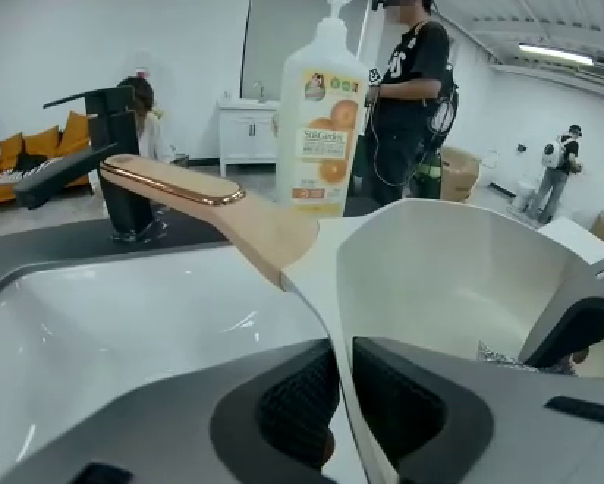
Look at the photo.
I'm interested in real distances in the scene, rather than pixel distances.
how far between the point at (468, 122) and the point at (481, 266)
roughly 186.6 inches

How far is it from the orange-labelled soap bottle near (326, 104) over to the thin pan wall near (471, 266)?
Around 9.8 inches, point to point.

In this picture, how far from the camera is the orange-labelled soap bottle near (326, 104)?
Somewhere near 8.7 inches.

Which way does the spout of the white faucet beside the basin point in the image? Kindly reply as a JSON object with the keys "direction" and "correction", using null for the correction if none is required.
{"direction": "left", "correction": "The faucet beside the basin is black, not white."}

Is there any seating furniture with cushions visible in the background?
Yes, at the left.

Which sits closer to the camera, the thin pan wall near (471, 266) or the point at (289, 33), in this frame?
The thin pan wall near (471, 266) is nearer.

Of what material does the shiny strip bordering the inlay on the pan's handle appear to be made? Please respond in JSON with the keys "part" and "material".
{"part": "shiny strip on the pan's handle", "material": "copper-coloured metal, or plastic with a metallic finish"}

